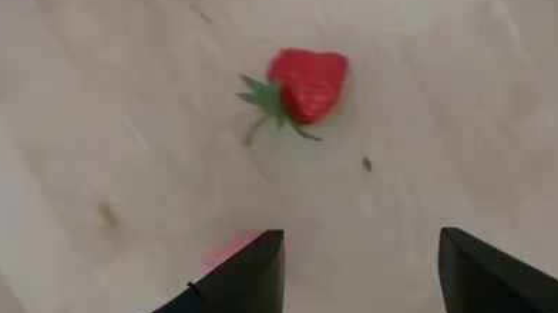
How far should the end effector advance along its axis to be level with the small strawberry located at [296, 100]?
8.4 cm forward.
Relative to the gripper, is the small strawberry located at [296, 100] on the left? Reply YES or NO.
YES
